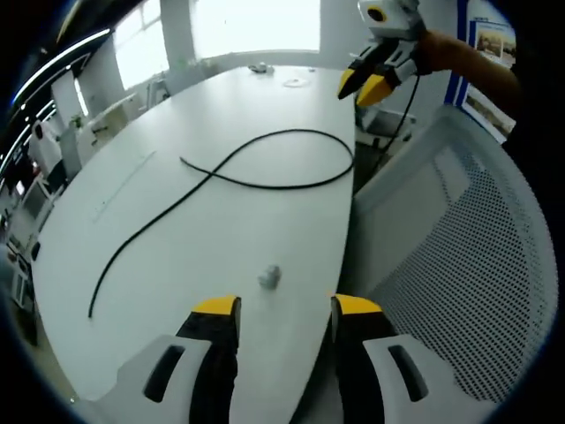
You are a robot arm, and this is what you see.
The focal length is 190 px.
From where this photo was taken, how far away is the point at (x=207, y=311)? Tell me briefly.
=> The estimated depth of the point at (x=207, y=311) from the camera is 0.08 meters.
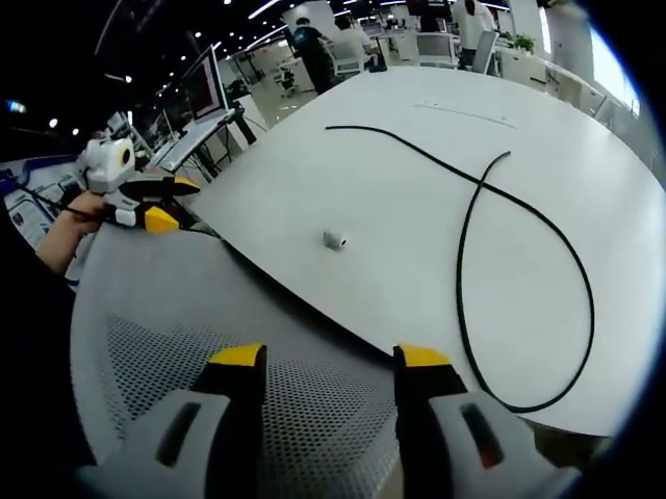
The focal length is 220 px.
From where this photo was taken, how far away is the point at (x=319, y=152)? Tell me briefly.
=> The estimated depth of the point at (x=319, y=152) from the camera is 0.46 meters.
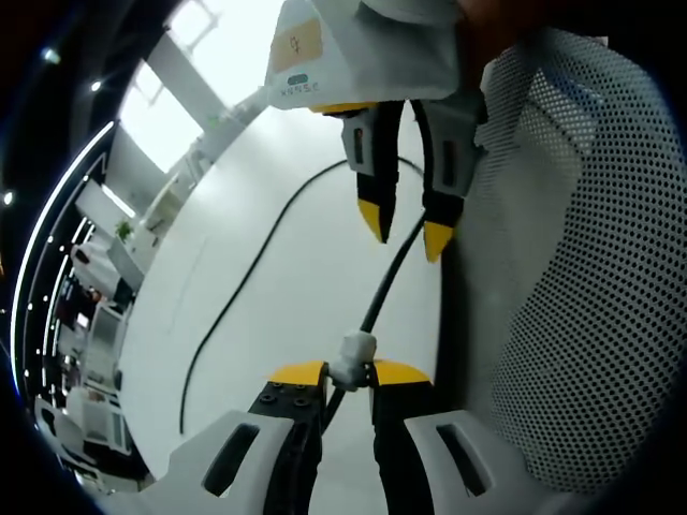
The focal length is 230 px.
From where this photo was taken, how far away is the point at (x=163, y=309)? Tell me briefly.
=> The estimated depth of the point at (x=163, y=309) from the camera is 0.49 meters.
